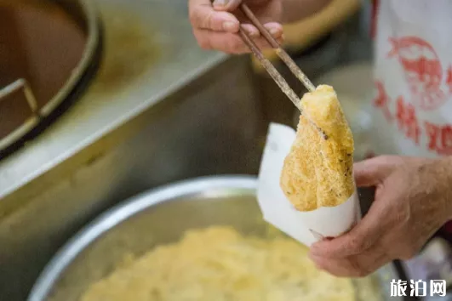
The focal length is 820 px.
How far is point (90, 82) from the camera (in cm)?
98.9
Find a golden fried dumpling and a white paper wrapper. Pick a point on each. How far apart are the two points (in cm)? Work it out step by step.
Golden fried dumpling: at (319, 155), depth ≈ 67.7 cm
White paper wrapper: at (283, 207), depth ≈ 76.0 cm
Difference in the image plane ≈ 5.4 cm
Depth difference = 76.0 - 67.7 = 8.3 cm
Distance = √(difference in the image plane² + depth difference²) = √(5.4² + 8.3²) = 9.9 cm
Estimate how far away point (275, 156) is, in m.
0.776
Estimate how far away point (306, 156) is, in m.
0.687
